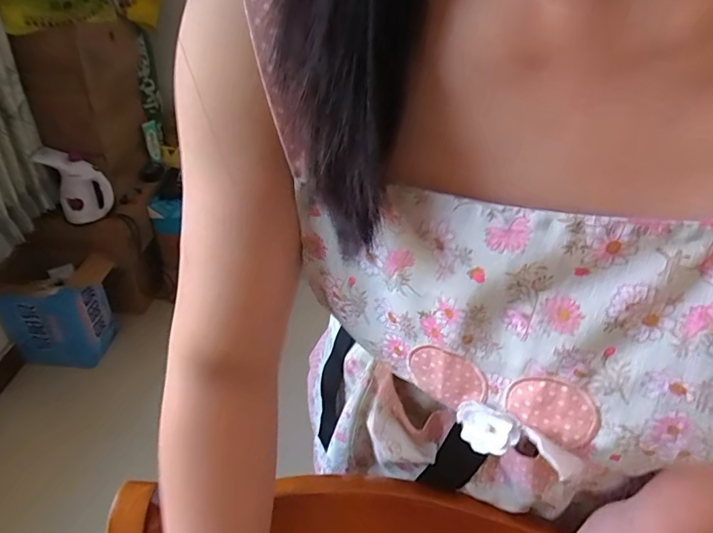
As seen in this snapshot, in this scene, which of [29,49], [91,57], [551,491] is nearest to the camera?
[551,491]

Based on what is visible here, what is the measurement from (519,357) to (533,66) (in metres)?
0.139

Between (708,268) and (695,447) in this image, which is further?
(695,447)

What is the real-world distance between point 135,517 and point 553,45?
0.402m

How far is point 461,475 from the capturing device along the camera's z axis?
0.422 metres

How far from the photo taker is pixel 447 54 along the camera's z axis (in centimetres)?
18.4

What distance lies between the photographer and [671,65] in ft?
0.542

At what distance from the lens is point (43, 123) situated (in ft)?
3.894

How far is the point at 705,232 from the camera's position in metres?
0.183

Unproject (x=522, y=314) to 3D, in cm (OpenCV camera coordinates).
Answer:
(8.1, 2.3, 23.1)

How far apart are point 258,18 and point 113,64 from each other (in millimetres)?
1359

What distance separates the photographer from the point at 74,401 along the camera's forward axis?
1.840m

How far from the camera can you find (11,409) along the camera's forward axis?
1.512 metres

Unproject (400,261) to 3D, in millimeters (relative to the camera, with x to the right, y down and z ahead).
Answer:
(24, -3, 252)

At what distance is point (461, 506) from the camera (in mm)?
389

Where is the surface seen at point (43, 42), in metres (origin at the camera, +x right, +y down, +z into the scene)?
(-0.738, -0.529, 1.045)

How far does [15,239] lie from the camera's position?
1294 millimetres

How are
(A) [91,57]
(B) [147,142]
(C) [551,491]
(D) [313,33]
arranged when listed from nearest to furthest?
(D) [313,33]
(C) [551,491]
(A) [91,57]
(B) [147,142]

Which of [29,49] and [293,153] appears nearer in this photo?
[293,153]

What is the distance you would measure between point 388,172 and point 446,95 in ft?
0.132

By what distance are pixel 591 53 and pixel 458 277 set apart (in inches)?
4.22

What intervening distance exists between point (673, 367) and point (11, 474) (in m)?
2.038

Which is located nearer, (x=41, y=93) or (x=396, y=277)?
(x=396, y=277)
